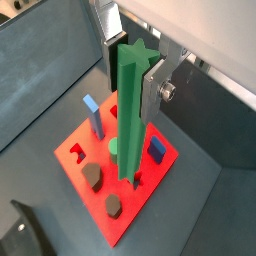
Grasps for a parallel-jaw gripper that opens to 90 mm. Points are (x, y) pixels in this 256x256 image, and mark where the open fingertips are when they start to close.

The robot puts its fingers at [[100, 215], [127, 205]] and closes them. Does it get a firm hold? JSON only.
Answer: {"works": true}

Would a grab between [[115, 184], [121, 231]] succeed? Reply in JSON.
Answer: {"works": true}

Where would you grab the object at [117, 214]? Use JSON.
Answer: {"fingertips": [[102, 216], [124, 200]]}

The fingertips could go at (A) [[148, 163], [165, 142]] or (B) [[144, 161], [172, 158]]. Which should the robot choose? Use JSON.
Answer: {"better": "A", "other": "slips"}

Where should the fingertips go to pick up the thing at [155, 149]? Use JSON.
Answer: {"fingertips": [[145, 160], [166, 143]]}

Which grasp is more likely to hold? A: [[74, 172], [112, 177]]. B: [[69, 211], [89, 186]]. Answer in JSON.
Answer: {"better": "A", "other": "finger_hits_object"}

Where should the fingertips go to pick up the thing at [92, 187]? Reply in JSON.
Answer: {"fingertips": [[83, 187], [105, 167]]}

